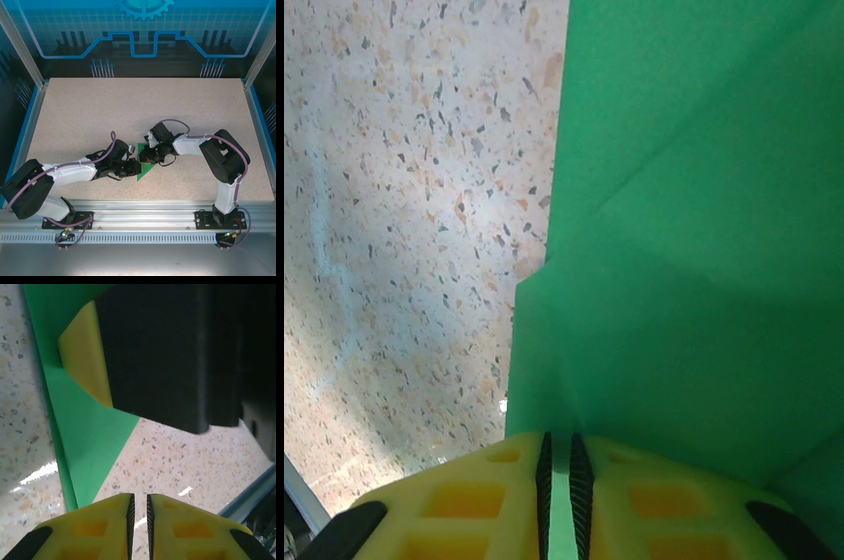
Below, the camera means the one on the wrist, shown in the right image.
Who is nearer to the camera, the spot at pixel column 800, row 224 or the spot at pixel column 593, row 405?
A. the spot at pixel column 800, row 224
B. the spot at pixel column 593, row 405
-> A
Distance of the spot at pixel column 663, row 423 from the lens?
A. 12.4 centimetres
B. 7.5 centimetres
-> B
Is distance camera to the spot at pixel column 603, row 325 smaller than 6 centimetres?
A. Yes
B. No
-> B
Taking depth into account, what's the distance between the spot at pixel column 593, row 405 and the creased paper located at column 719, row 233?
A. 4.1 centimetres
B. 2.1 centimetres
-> A
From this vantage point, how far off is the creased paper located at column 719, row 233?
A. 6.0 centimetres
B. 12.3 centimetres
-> A
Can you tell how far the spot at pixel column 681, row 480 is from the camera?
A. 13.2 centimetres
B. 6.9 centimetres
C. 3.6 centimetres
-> B
